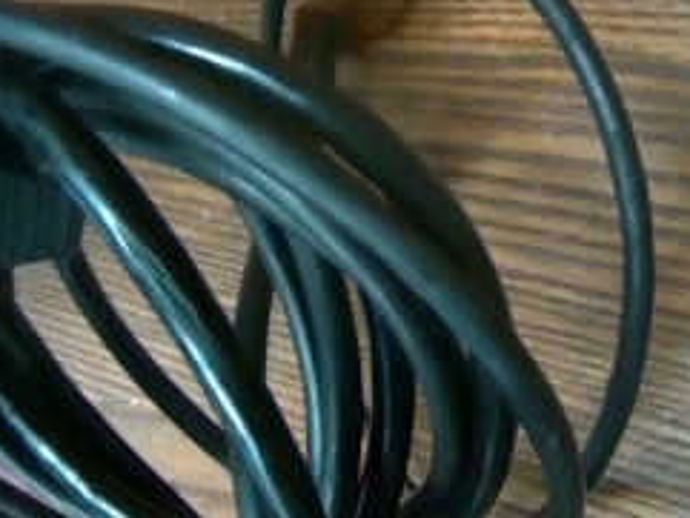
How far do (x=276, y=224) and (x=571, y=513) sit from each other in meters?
0.047

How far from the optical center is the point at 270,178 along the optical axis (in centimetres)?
8.2

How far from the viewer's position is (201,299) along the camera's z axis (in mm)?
95

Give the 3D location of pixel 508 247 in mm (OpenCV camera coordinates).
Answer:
(29, -2, 161)

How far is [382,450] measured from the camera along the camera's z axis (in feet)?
0.359

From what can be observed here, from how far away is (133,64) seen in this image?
0.082 meters

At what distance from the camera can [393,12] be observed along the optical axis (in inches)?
6.65

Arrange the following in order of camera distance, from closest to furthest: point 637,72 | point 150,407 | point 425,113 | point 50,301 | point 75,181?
point 75,181, point 637,72, point 425,113, point 150,407, point 50,301

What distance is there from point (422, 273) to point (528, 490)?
9.7 centimetres

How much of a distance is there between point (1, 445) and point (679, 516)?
0.101 meters

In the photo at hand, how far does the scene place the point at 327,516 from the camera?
0.346 feet

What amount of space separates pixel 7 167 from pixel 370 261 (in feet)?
0.132

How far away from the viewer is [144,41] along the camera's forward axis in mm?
84

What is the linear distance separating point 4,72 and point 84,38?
0.013 meters

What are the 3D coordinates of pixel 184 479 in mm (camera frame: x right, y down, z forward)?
(-38, 54, 237)

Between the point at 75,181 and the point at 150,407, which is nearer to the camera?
the point at 75,181

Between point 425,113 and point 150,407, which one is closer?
point 425,113

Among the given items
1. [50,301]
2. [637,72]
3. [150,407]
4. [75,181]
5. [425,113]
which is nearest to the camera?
[75,181]

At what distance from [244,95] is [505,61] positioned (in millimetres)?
83

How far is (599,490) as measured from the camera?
0.512 ft

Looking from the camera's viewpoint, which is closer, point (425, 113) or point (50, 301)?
point (425, 113)

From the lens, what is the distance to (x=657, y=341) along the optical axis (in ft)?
0.471

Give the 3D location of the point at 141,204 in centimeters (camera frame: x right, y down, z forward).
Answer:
(-1.8, -0.5, 9.4)
